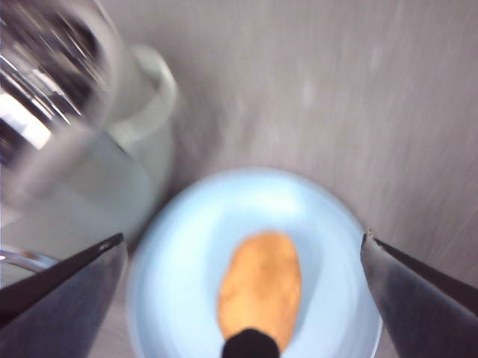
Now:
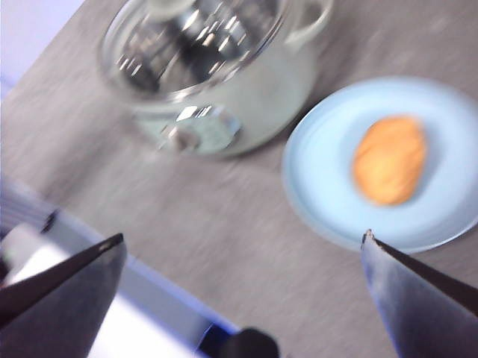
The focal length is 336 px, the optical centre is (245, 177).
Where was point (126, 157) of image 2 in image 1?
out of view
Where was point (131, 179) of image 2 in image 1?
out of view
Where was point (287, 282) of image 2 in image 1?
out of view
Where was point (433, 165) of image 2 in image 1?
[313, 284]
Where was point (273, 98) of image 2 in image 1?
[99, 214]
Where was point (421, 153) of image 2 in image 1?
[298, 290]
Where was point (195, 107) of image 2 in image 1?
out of view
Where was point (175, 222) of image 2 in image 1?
out of view
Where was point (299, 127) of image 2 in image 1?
[148, 236]
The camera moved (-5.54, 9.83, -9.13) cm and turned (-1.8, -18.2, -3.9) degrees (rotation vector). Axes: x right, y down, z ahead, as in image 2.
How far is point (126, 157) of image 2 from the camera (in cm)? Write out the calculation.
Match in image 1: out of view, so can't triangulate
Depth by eye ≈ 51.1 cm
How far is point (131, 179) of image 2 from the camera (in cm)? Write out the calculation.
Match in image 1: out of view, so can't triangulate
Depth by eye ≈ 48.8 cm
